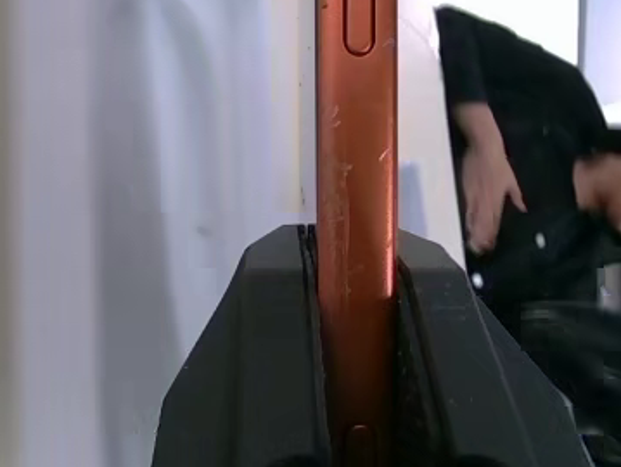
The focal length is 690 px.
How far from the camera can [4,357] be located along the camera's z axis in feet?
0.428

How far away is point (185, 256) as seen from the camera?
0.198 metres

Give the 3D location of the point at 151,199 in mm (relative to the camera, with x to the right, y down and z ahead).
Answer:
(-43, -9, 183)

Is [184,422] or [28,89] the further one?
[28,89]

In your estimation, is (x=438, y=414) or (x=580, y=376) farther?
(x=580, y=376)

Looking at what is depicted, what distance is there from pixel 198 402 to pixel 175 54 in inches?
6.14

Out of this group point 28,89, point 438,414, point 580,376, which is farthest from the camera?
point 580,376

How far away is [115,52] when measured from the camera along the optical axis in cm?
16.9

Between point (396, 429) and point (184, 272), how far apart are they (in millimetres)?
130

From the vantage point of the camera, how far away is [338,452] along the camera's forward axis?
3.00 inches

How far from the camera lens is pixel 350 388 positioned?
7.5 centimetres

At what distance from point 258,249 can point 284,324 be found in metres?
0.016

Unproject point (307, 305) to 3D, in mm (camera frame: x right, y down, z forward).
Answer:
(0, 8, 74)

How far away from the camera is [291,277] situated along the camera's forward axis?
78mm

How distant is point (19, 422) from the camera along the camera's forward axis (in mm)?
132

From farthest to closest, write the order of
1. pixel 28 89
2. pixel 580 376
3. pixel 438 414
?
pixel 580 376 > pixel 28 89 > pixel 438 414

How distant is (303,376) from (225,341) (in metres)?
0.011

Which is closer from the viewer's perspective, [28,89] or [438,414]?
[438,414]

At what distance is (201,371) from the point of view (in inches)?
2.66

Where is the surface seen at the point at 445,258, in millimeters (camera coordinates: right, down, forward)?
(16, 3, 83)

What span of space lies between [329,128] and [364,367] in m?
0.026

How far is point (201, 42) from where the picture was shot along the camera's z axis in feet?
0.706
